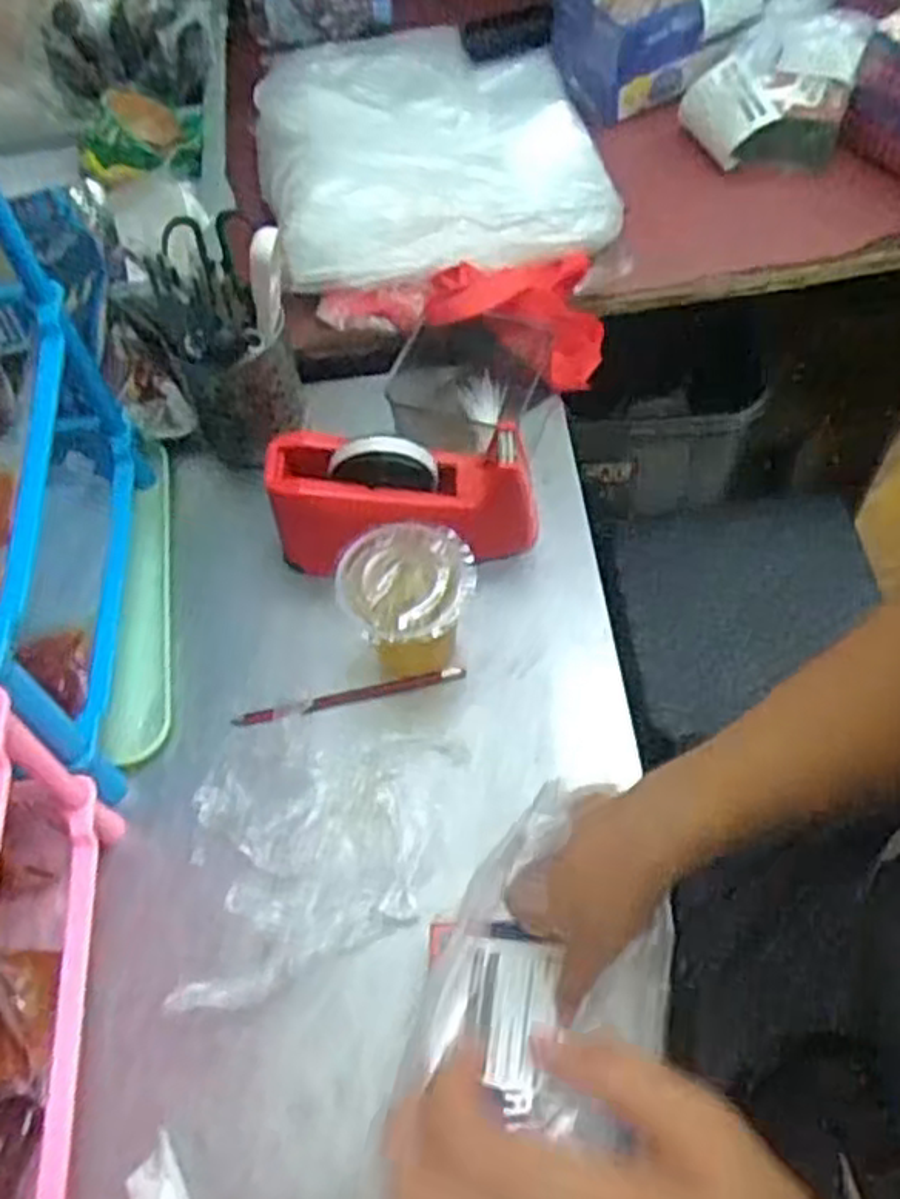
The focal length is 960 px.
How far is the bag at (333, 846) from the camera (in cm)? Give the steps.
Opposite edges: (268, 723), (266, 1000)
True span parallel to the image plane ≈ 18.5 cm
Span in pixels = √((268 − 266)² + (1000 − 723)²) = 277 px
Distance from the camera = focal length × true span / span in pixels = 960 × 18.5 / 277 = 64.1 cm
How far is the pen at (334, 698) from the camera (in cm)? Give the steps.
Opposite edges: (231, 723), (466, 671)
True span parallel to the image plane ≈ 18.0 cm
Span in pixels = √((466 − 231)² + (723 − 671)²) = 241 px
Distance from the camera = focal length × true span / span in pixels = 960 × 18.0 / 241 = 71.7 cm
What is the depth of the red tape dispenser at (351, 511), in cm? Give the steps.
Opposite edges: (268, 501), (534, 493)
True span parallel to the image plane ≈ 20.9 cm
Span in pixels = √((534 − 268)² + (501 − 493)²) = 266 px
Distance from the camera = focal length × true span / span in pixels = 960 × 20.9 / 266 = 75.4 cm
